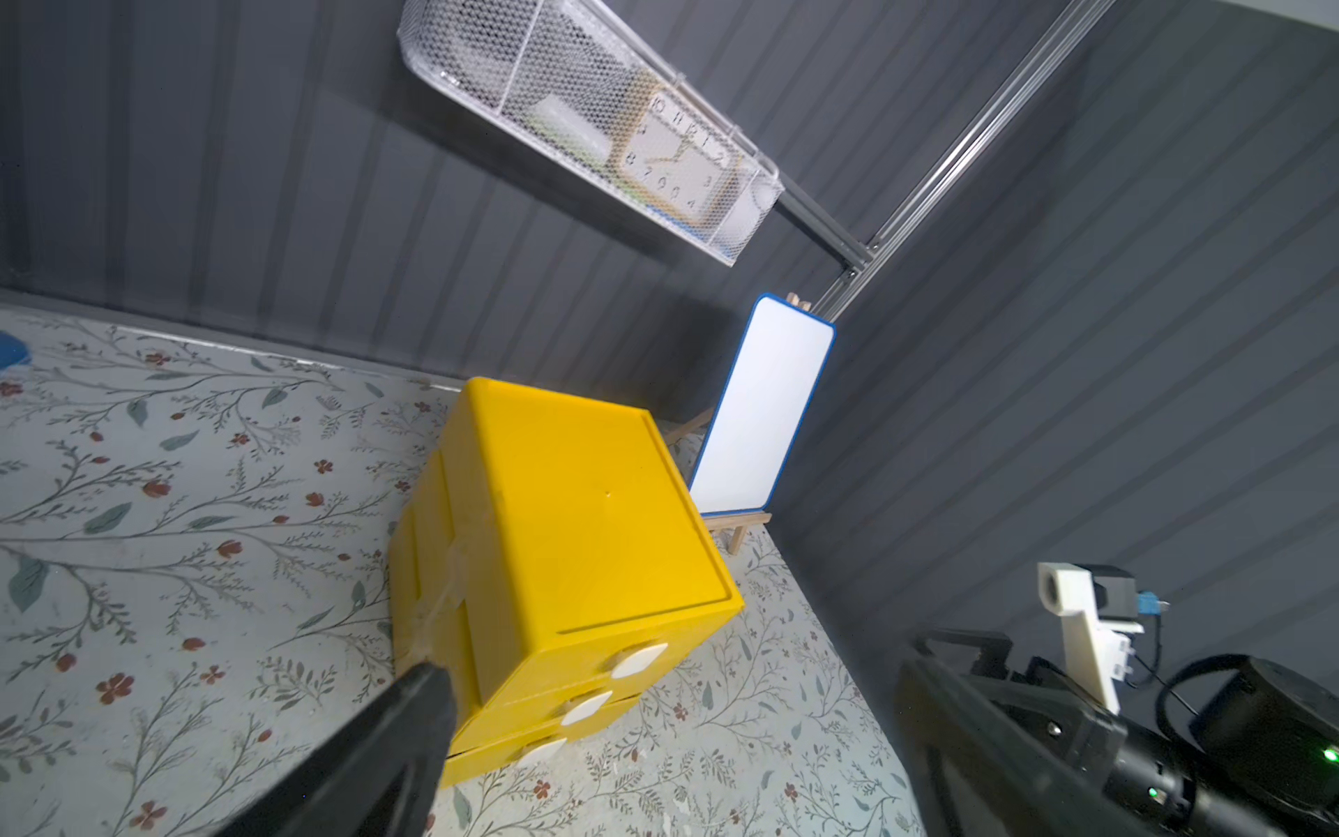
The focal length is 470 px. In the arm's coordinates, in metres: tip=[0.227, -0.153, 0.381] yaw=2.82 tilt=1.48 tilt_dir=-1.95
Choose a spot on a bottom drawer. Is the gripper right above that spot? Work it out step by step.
Bottom drawer: pixel (537, 742)
Going straight down, the gripper lands: below the image
Gap right in the image: about 0.078 m
Gap up in the image: about 0.133 m
Image right, in the arm's axes = (cos(yaw), sin(yaw)) = (cos(2.82), sin(2.82)) = (-0.949, 0.316)
Image up, in the arm's axes = (-sin(yaw), cos(yaw)) = (-0.316, -0.949)
Move = gap right * image right + gap up * image up = 0.078 * (-0.949, 0.316) + 0.133 * (-0.316, -0.949) = (-0.116, -0.102) m
Target = tip + move = (0.227, -0.153) + (-0.116, -0.102) = (0.111, -0.255) m
Distance to move = sqrt((-0.116)^2 + (-0.102)^2) = 0.154 m
Lined up (within 0.02 m)? 0.154 >= 0.02, so no
